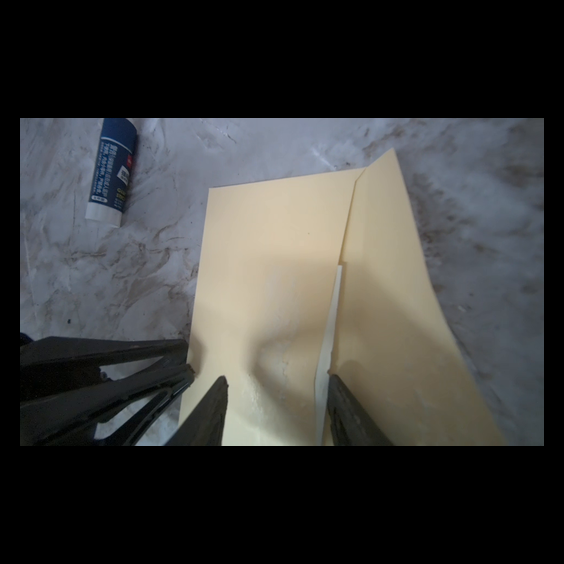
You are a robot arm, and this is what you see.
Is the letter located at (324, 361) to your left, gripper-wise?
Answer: Nope
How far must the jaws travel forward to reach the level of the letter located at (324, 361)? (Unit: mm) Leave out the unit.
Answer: 8
